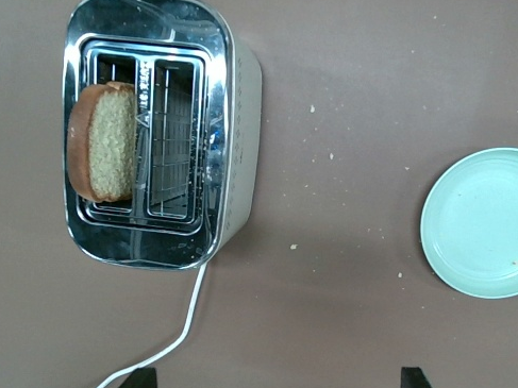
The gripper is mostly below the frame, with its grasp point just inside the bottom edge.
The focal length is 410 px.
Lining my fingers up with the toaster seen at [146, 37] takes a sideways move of 12.6 centimeters left.
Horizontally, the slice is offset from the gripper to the left.
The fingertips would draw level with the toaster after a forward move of 20.0 centimeters.
